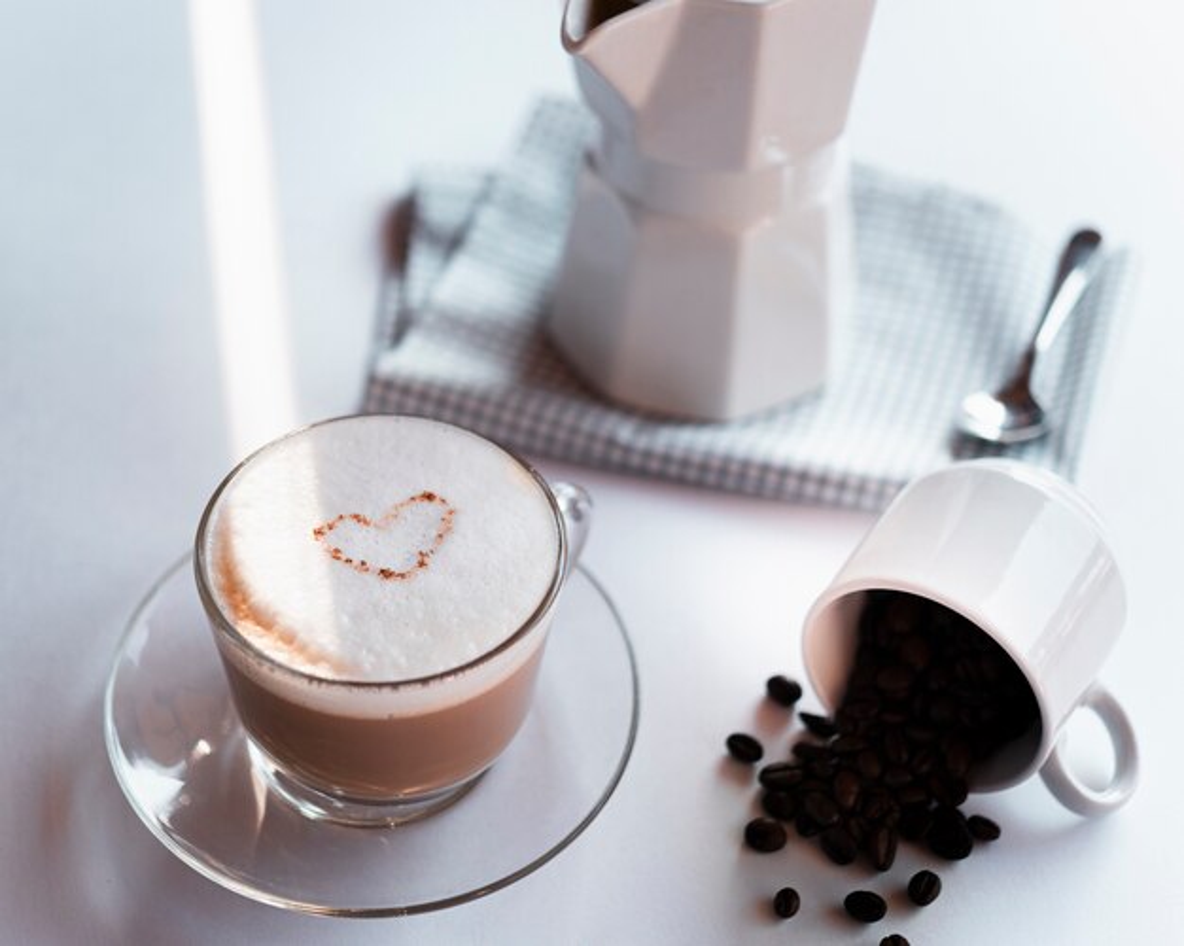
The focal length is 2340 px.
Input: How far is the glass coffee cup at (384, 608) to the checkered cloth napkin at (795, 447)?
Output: 7.7 in
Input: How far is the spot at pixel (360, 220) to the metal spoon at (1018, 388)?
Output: 8.9 in
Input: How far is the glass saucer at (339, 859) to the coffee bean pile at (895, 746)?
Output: 5.9 in
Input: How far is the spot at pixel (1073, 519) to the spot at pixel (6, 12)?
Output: 17.8 in
